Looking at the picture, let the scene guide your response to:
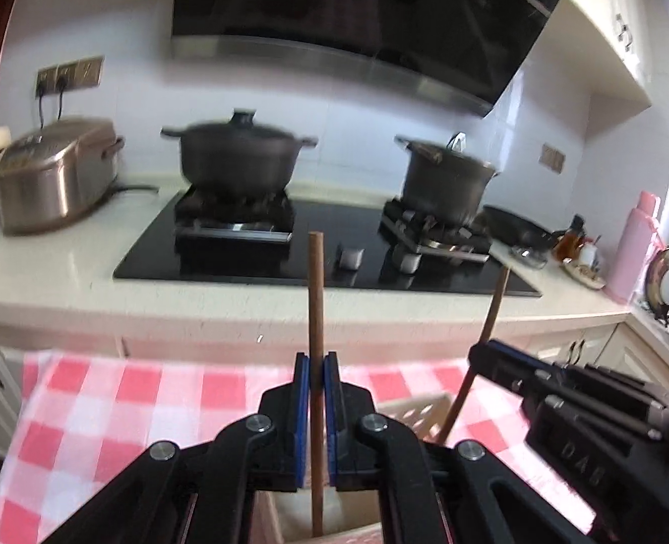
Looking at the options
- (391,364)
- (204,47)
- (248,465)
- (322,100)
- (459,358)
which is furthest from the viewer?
(322,100)

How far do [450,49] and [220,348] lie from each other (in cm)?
85.5

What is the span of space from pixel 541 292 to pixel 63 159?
3.411 ft

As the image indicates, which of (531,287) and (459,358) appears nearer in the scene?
(459,358)

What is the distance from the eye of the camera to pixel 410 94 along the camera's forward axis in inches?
32.44

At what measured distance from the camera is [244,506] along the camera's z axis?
0.046 meters

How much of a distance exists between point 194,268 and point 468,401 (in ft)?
1.457

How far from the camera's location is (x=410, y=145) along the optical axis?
24.23 inches

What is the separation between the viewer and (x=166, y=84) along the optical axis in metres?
0.647

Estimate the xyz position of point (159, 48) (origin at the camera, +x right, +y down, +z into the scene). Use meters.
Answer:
(-0.462, -0.623, 0.584)

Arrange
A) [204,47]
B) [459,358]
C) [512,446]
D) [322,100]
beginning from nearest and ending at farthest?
[512,446] < [459,358] < [204,47] < [322,100]

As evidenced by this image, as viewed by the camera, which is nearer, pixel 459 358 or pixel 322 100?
pixel 459 358

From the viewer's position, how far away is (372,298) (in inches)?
17.14

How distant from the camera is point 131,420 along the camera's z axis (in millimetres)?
271

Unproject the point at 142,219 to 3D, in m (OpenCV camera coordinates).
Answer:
(-0.390, -0.113, 0.544)

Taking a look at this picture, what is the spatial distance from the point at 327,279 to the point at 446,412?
279 mm

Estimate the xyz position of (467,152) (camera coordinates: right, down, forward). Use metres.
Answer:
(0.465, -0.419, 0.958)

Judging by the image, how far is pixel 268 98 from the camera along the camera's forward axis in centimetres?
74.6

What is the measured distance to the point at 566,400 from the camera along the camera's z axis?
3.32 inches

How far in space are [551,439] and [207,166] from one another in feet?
1.774

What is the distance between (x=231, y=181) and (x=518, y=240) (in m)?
0.841

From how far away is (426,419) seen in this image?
22.1cm
